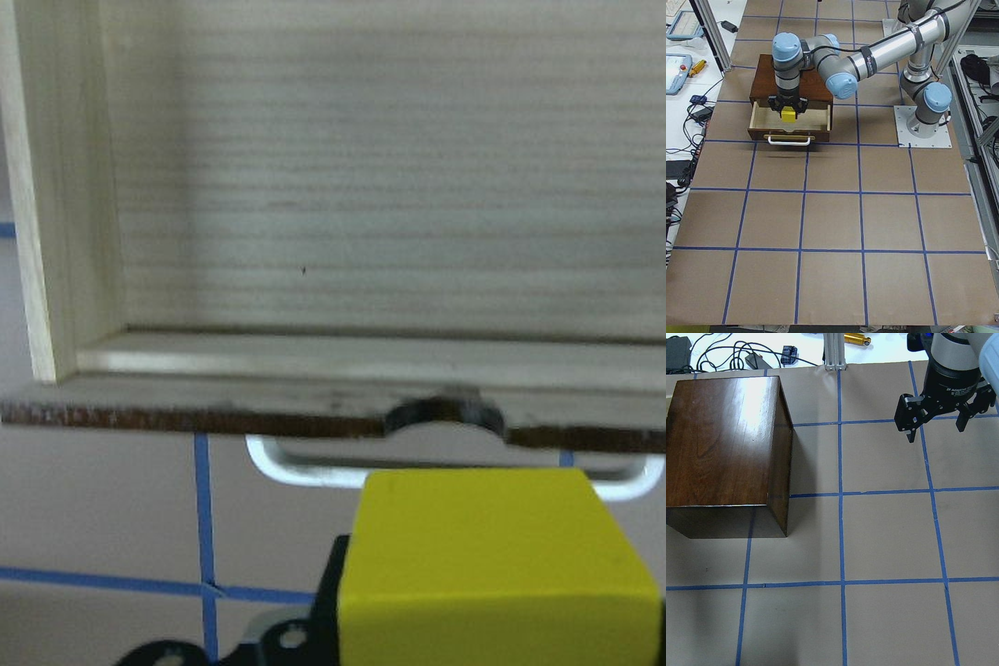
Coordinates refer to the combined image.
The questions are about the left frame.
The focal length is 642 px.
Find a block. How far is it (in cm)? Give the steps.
Location: (497, 572)
Opposite edges: (344, 567), (646, 567)
Size in pixels = 646 - 344 = 302 px
True size ≈ 5.3 cm
Depth = focal length · true size / size in pixels = 642 · 5.3 / 302 = 11.3 cm
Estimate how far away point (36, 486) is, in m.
0.430
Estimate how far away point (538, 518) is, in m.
0.130
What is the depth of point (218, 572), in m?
0.429
